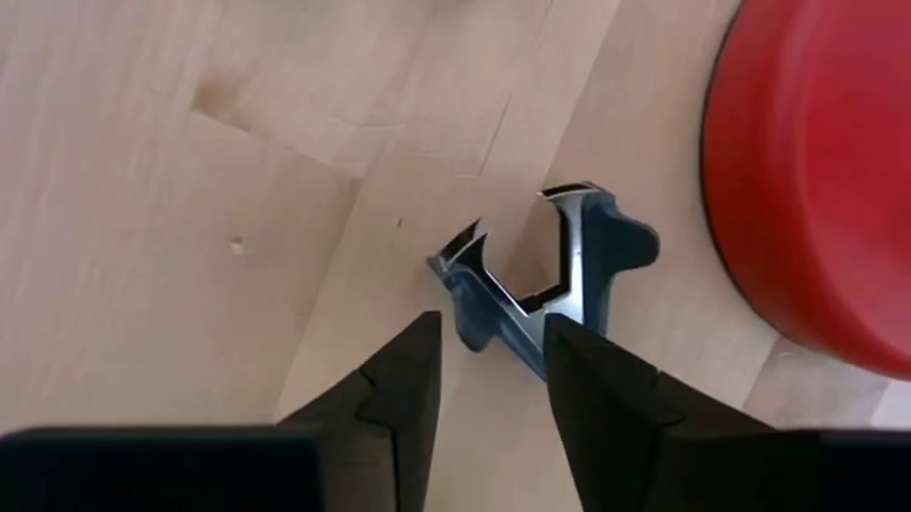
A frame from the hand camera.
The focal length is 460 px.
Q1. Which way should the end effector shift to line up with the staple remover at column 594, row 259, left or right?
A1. right

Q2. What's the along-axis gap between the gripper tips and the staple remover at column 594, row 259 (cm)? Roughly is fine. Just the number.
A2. 2

